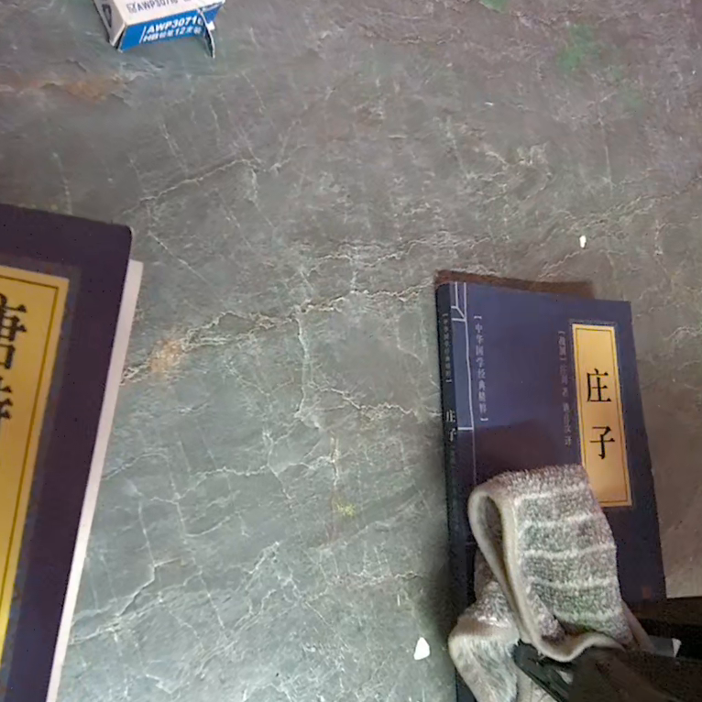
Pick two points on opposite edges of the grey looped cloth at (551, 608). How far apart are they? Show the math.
Physical size ≈ 7.4 cm
Edges: (448, 638), (619, 590)
Size in pixels = √((619 − 448)² + (638 − 590)²) = 178 px
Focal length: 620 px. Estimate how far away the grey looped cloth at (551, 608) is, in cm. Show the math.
Distance = focal length × physical size ÷ size in pixels = 620 × 7.4 ÷ 178 = 25.8 cm
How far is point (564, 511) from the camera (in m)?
0.27
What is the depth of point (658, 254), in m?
0.41
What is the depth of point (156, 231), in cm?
24.2
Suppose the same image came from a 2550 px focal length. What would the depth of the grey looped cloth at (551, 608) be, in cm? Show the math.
Distance = focal length × physical size ÷ size in pixels = 2550 × 7.4 ÷ 178 = 106.0 cm
